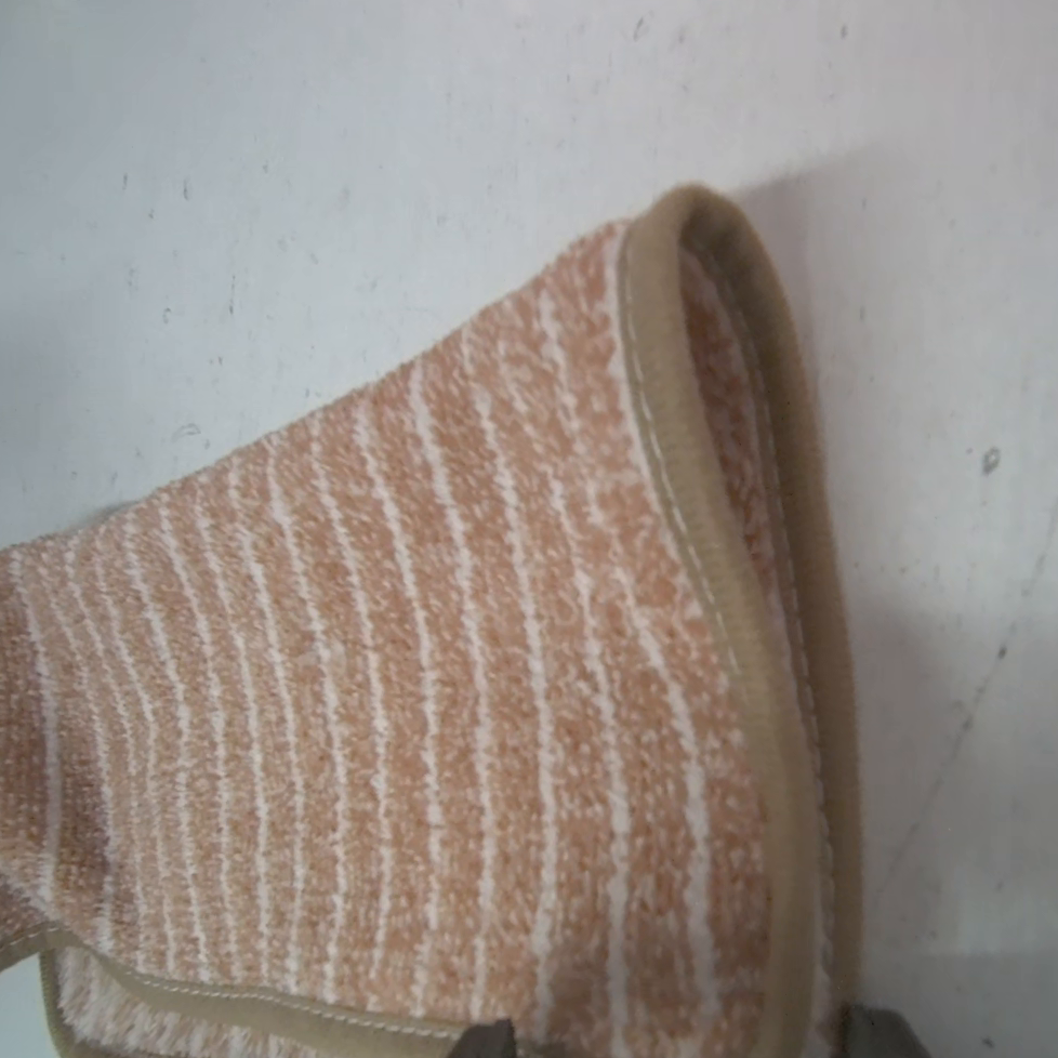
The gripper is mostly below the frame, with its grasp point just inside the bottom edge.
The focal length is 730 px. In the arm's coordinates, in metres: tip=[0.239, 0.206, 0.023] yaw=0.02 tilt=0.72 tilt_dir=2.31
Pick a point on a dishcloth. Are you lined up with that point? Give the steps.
Dishcloth: pixel (377, 717)
Spot straight below the gripper: (628, 1036)
Offset right in the picture ≈ -0.046 m
Offset up in the picture ≈ 0.036 m
Picture right, in the arm's axes = (cos(yaw), sin(yaw)) = (cos(0.02), sin(0.02)) = (1.000, 0.020)
Picture up, in the arm's axes = (-sin(yaw), cos(yaw)) = (-0.020, 1.000)
Move = offset right × picture right + offset up × picture up = -0.046 × (1.000, 0.020) + 0.036 × (-0.020, 1.000) = (-0.047, 0.035) m
New position = tip + move = (0.239, 0.206) + (-0.047, 0.035) = (0.192, 0.241) m
Length of the move = √((-0.047)² + 0.035²) = 0.059 m
Lined up (within 0.02 m)? 0.059 ≥ 0.02, so no
